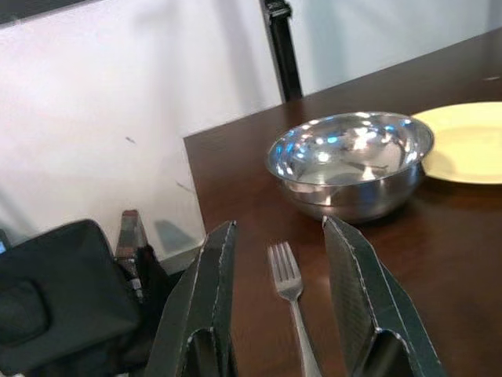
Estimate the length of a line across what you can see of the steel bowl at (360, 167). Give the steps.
Actual size ≈ 14.3 cm
Endpoints: (267, 167), (420, 167)
Size in pixels = 420 - 267 = 153 px
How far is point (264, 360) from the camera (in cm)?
22.6
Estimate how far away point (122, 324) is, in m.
0.846
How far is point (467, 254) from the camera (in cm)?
25.5
